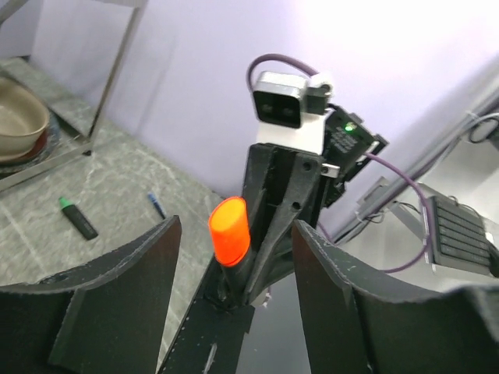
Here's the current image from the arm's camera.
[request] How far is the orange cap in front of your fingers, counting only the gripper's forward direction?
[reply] 1.1 centimeters
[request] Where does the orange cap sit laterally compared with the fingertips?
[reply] Left by 0.5 centimeters
